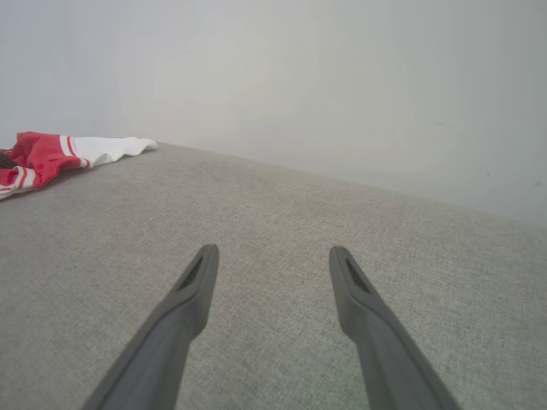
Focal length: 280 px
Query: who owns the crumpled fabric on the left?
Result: Can't tell from the photo.
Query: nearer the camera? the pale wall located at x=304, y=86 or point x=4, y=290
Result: Point x=4, y=290
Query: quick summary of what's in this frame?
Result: Two gripper fingers point over a bare, textured surface with a plain wall behind it and a crumpled piece of red and white fabric at the left edge.
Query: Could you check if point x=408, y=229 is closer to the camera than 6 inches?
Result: No
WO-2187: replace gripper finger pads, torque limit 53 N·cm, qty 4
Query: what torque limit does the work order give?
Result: The work order gives a torque limit of 53 N·cm.
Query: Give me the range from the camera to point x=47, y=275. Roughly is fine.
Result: 8 inches
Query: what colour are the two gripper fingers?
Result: The gripper fingers are dark grey.
